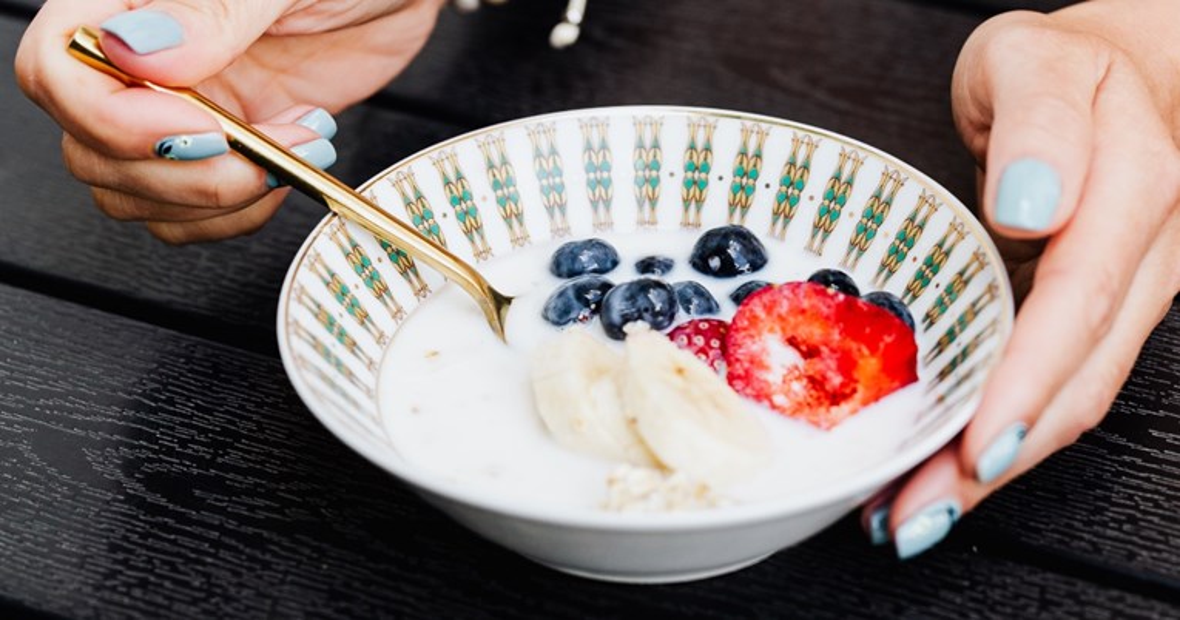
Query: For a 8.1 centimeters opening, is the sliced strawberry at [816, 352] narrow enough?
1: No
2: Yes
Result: 2: Yes
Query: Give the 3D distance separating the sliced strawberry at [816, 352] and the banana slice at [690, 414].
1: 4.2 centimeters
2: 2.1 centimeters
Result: 1: 4.2 centimeters
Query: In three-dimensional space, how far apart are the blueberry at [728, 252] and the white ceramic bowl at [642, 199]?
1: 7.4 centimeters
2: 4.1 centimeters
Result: 2: 4.1 centimeters
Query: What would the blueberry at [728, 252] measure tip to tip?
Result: 1.8 centimeters
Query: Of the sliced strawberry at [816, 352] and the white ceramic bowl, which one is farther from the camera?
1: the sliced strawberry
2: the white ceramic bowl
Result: 2: the white ceramic bowl
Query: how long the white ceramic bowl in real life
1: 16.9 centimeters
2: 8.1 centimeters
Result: 1: 16.9 centimeters
